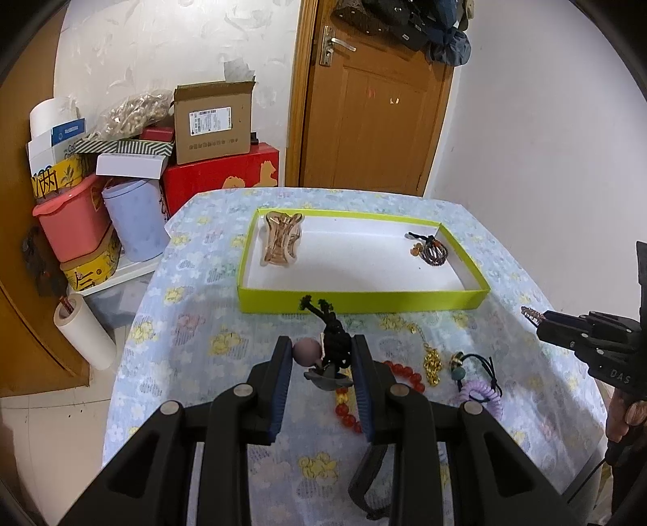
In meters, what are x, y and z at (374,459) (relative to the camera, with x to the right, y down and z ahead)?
(0.036, 0.118, 0.128)

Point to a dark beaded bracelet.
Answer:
(433, 252)

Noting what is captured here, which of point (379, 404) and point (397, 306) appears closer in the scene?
point (379, 404)

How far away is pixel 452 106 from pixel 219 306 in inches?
62.78

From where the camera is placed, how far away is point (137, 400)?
143 millimetres

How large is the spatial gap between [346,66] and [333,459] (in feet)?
3.693

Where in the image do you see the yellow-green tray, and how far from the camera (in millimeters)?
[364, 302], 229 millimeters

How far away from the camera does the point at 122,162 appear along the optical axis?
44.7 cm

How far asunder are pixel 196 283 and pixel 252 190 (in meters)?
0.252

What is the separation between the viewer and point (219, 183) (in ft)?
2.359

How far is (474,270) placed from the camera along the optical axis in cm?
27.5

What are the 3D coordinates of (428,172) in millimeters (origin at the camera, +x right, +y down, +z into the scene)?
(663, -646, 1324)

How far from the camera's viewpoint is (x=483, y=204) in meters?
1.129

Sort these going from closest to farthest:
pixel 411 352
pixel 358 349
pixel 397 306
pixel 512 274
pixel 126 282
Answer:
1. pixel 358 349
2. pixel 411 352
3. pixel 397 306
4. pixel 512 274
5. pixel 126 282

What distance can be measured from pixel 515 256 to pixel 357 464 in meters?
1.361

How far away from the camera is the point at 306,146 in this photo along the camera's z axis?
914mm

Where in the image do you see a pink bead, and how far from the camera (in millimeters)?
(307, 352), 116 millimeters

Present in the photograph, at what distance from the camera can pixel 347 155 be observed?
3.368ft

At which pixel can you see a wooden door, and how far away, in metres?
(372,105), 0.895 metres

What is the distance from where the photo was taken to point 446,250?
328mm

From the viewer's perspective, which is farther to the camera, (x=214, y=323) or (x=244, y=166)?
(x=244, y=166)
